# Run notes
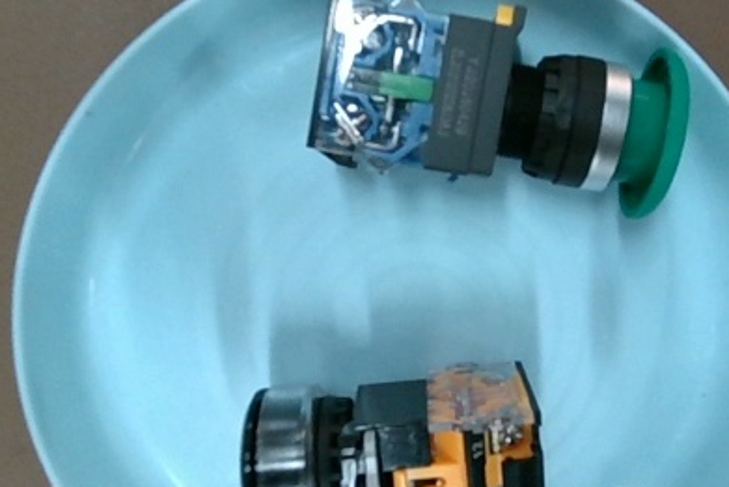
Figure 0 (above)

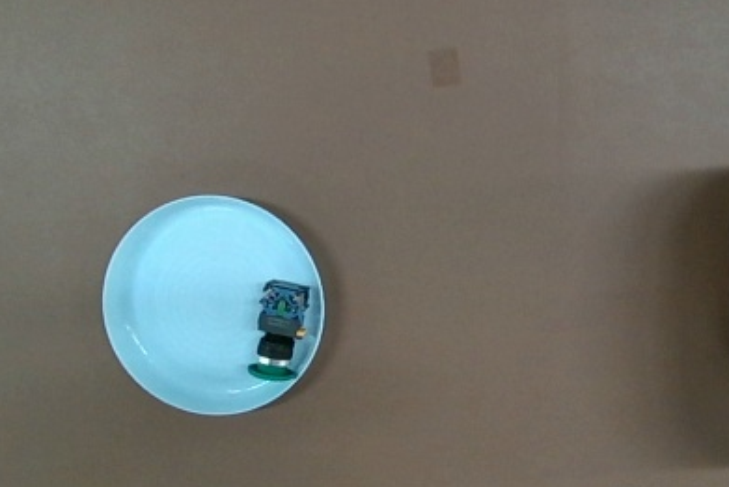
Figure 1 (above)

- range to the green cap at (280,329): 23.0 inches.
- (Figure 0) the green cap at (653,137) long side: 1.4 inches.
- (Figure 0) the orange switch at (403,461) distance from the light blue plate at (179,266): 3.0 inches.
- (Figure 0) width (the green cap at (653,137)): 0.5 inches.
